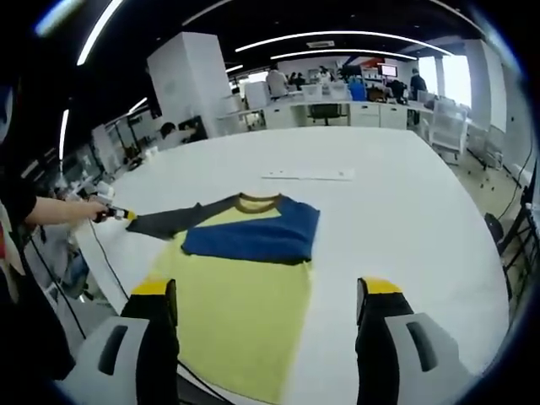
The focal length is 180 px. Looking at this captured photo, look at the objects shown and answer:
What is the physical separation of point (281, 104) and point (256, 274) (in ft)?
7.880

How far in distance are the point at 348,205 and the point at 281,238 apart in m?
0.185

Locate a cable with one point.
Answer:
(106, 259)

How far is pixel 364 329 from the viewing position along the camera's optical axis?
0.060 metres

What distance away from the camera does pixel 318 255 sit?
0.313m

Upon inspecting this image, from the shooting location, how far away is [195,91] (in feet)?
7.520

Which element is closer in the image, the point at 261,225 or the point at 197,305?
the point at 197,305

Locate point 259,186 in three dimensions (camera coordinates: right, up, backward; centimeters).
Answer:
(-2.2, 5.0, -54.9)

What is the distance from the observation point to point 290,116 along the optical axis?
2188mm

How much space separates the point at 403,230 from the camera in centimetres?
29.4

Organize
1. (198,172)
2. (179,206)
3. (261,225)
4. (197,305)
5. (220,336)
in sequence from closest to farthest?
(220,336) < (197,305) < (261,225) < (179,206) < (198,172)

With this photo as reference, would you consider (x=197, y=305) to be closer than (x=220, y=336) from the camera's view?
No

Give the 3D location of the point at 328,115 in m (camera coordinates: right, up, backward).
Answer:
(1.109, 1.574, -2.789)

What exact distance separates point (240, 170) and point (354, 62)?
6.519 meters

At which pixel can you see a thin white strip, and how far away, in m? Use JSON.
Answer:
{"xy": [305, 175], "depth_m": 0.544}

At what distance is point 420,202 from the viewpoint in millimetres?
334

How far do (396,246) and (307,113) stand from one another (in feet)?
10.172

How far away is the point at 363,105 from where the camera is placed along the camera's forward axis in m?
1.719

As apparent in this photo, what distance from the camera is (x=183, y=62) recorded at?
6.464ft

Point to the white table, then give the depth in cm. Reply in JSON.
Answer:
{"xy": [405, 219], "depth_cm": 31.3}
